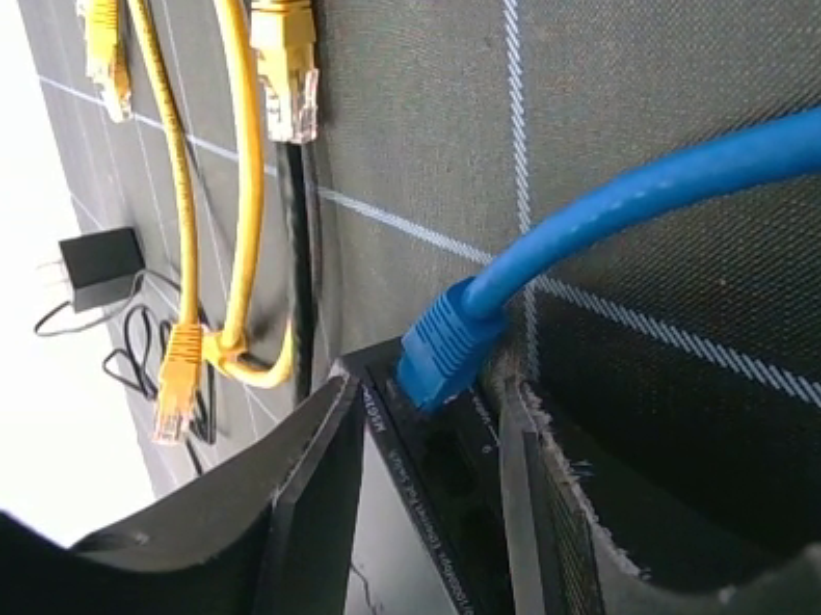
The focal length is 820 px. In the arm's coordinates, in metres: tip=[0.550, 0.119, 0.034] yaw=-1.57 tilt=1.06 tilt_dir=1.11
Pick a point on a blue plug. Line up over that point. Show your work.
Blue plug: pixel (447, 350)
Going straight down, the gripper lands at: (430, 388)
Offset right in the image ≈ 0.008 m
Offset up in the image ≈ 0.012 m
Image right, in the arm's axes = (cos(yaw), sin(yaw)) = (cos(-1.57), sin(-1.57)) = (0.001, -1.000)
Image up, in the arm's axes = (-sin(yaw), cos(yaw)) = (1.000, 0.001)
Move = offset right × image right + offset up × image up = 0.008 × (0.001, -1.000) + 0.012 × (1.000, 0.001) = (0.012, -0.008) m
New position = tip + move = (0.550, 0.119) + (0.012, -0.008) = (0.562, 0.111) m
Distance to move = √(0.012² + (-0.008)²) = 0.014 m
Lined up to begin with (within 0.02 m)? 0.014 < 0.02, so yes
